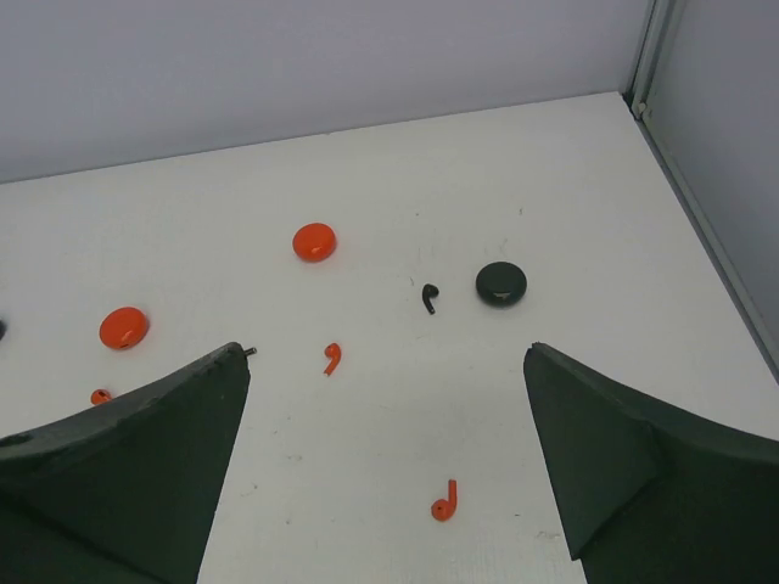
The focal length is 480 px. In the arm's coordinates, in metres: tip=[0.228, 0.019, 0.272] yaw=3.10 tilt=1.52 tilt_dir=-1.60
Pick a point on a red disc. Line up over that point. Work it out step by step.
Red disc: pixel (314, 240)
Where the gripper would land: (444, 519)
Error right in the image ≈ -0.125 m
Error up in the image ≈ 0.289 m
Image right, in the arm's axes = (cos(yaw), sin(yaw)) = (cos(3.10), sin(3.10)) = (-0.999, 0.042)
Image up, in the arm's axes = (-sin(yaw), cos(yaw)) = (-0.042, -0.999)
Move = error right × image right + error up × image up = -0.125 × (-0.999, 0.042) + 0.289 × (-0.042, -0.999) = (0.113, -0.294) m
New position = tip + move = (0.228, 0.019) + (0.113, -0.294) = (0.341, -0.275) m
Length of the move = √(0.113² + (-0.294)²) = 0.315 m
Lined up before the move (within 0.02 m)? 0.315 ≥ 0.02, so no
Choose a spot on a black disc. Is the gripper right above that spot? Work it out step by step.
Black disc: pixel (502, 282)
Where the gripper would land: (444, 519)
Error right in the image ≈ 0.069 m
Error up in the image ≈ 0.206 m
Image right, in the arm's axes = (cos(yaw), sin(yaw)) = (cos(3.10), sin(3.10)) = (-0.999, 0.042)
Image up, in the arm's axes = (-sin(yaw), cos(yaw)) = (-0.042, -0.999)
Move = error right × image right + error up × image up = 0.069 × (-0.999, 0.042) + 0.206 × (-0.042, -0.999) = (-0.078, -0.203) m
New position = tip + move = (0.228, 0.019) + (-0.078, -0.203) = (0.150, -0.184) m
Length of the move = √((-0.078)² + (-0.203)²) = 0.217 m
Lined up (within 0.02 m)? 0.217 ≥ 0.02, so no
